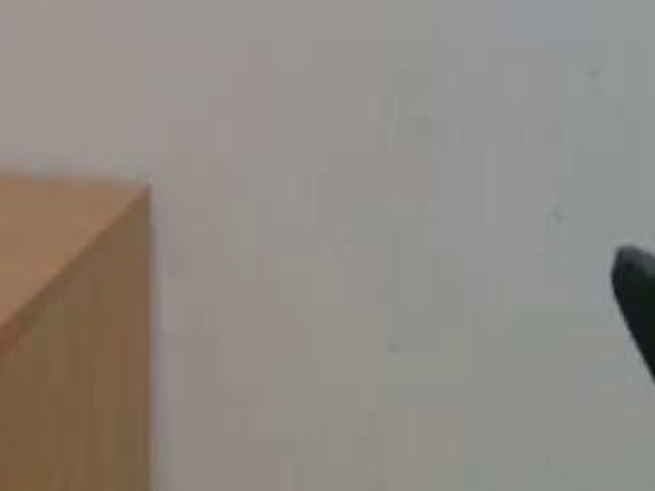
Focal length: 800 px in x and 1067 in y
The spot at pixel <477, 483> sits 78.5 centimetres from the camera.
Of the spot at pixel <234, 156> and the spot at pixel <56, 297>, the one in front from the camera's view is the spot at pixel <56, 297>.
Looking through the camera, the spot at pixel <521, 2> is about 69.3 centimetres away.
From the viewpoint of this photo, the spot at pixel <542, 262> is 73.9 centimetres away.
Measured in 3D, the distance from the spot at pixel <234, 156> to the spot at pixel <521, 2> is 26.5 centimetres.
